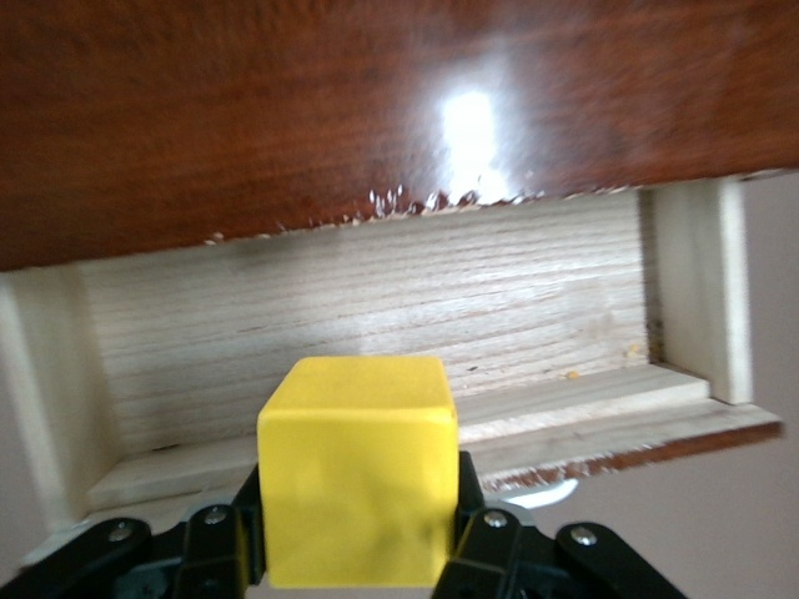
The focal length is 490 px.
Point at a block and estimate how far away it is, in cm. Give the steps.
Position in the image: (356, 468)
Endpoints: (259, 472), (458, 472)
Span in the image = 458 - 259 = 199 px
Real span ~ 5.3 cm
Distance from the camera = focal length * real span / span in the image = 490 * 5.3 / 199 = 13.1 cm
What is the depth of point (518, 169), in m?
0.171
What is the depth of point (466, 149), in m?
0.169
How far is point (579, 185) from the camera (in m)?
0.174
